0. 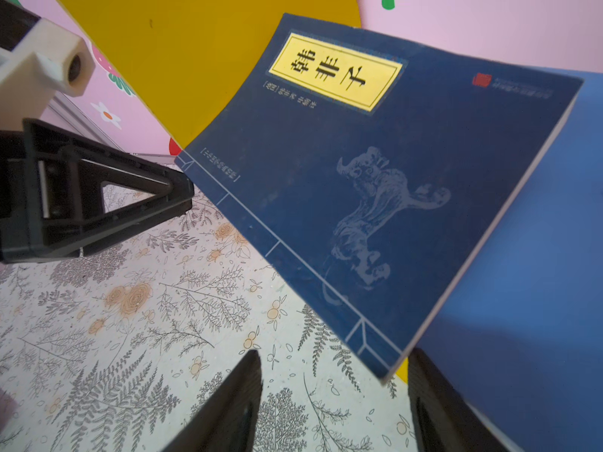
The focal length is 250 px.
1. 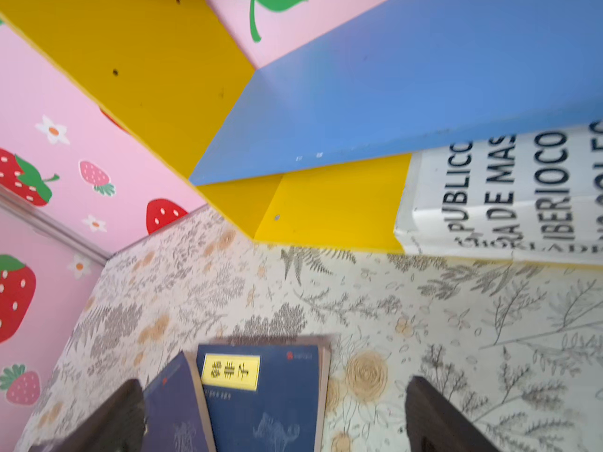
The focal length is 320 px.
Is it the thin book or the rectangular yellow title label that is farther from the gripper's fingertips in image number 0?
The rectangular yellow title label

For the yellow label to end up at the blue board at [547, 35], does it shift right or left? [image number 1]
Right

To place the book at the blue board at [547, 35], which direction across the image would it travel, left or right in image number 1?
Right

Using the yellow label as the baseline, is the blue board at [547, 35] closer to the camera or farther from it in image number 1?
Closer

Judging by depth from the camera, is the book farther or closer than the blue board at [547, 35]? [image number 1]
Farther

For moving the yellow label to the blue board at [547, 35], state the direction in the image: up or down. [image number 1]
Up

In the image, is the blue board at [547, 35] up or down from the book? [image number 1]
Up

